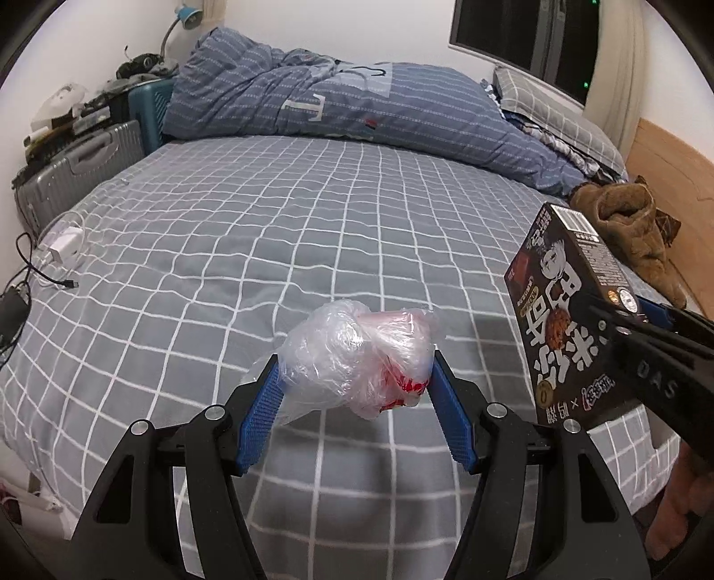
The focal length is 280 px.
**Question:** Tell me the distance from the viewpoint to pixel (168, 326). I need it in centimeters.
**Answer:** 20.4

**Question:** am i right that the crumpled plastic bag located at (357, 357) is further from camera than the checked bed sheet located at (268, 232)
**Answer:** No.

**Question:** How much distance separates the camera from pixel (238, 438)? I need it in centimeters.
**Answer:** 6.2

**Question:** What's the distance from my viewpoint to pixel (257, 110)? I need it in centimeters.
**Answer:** 65.6

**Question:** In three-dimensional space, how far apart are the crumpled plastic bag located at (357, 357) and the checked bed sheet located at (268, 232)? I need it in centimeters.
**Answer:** 27.6

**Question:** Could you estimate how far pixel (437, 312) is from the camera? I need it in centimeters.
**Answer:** 27.0

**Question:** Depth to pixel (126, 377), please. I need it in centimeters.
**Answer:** 16.0

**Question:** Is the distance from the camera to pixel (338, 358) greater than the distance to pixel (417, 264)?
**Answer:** No.

